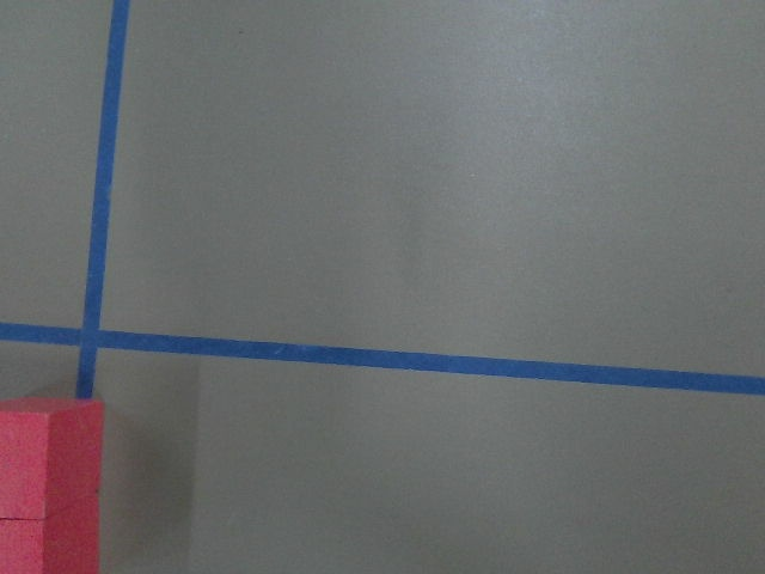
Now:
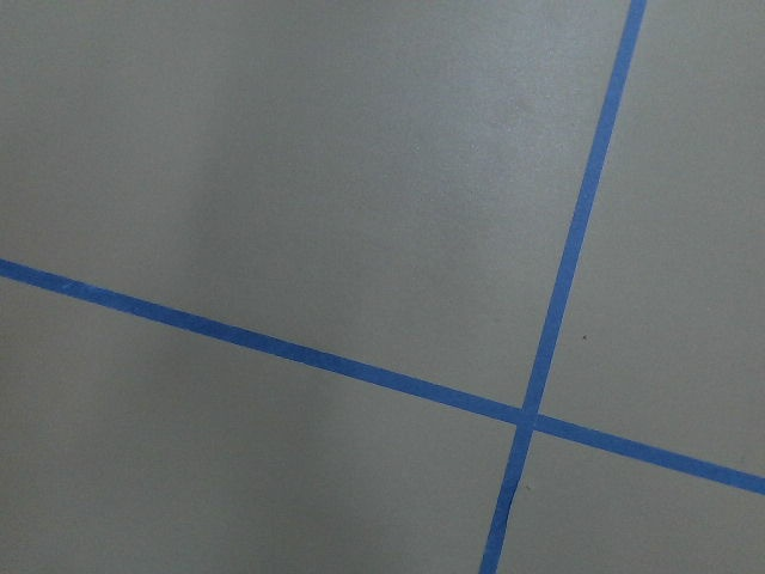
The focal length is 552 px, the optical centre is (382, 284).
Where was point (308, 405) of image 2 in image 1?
[553, 421]
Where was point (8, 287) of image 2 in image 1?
[221, 364]
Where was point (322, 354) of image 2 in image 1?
[554, 365]
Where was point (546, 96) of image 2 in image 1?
[725, 40]
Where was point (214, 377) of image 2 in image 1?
[449, 412]
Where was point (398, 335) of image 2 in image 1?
[629, 328]
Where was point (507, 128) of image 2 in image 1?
[692, 84]
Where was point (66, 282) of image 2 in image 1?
[276, 347]
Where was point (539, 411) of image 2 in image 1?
out of view
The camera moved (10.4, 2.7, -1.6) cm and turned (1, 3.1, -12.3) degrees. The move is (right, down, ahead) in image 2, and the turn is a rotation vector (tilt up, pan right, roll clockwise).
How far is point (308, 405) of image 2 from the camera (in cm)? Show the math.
Same point in image 1: (553, 421)
Lens distortion: small
Without the rotation = (553, 421) rotated by (-1, -3.1, 12.3) degrees = (488, 459)
Disparity in x = 488 - 308 = 180 px
Pixels from centre = 488 - 382 = 106 px
Depth = (focal length * move right - pixels from centre * move ahead) / disparity = (552 * 10.4 - 106 * (-1.6)) / 180 = (5740.8 - (-169.6)) / 180 = 5910.4 / 180 = 32.8 cm
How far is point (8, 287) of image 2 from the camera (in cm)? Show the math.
Same point in image 1: (221, 364)
Lens distortion: small
Without the rotation = (221, 364) rotated by (-1, -3.1, 12.3) degrees = (173, 335)
Disparity in x = 173 - 8 = 165 px
Pixels from centre = 173 - 382 = -209 px
Depth = (focal length * move right - pixels from centre * move ahead) / disparity = (552 * 10.4 - (-209) * (-1.6)) / 165 = (5740.8 - 334.4) / 165 = 5406.4 / 165 = 32.8 cm
